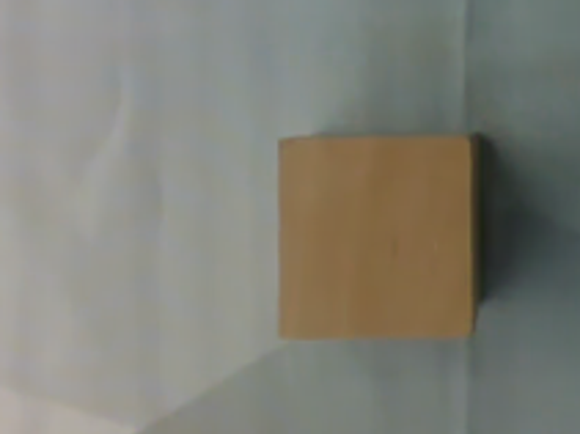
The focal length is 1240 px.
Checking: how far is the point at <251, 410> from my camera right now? about 42.7 centimeters
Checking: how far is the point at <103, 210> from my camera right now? about 43.0 centimeters
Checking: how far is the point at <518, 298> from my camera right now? about 41.2 centimeters
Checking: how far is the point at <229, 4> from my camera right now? about 41.8 centimeters
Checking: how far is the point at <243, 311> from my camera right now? about 42.5 centimeters
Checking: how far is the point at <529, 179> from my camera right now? about 40.8 centimeters
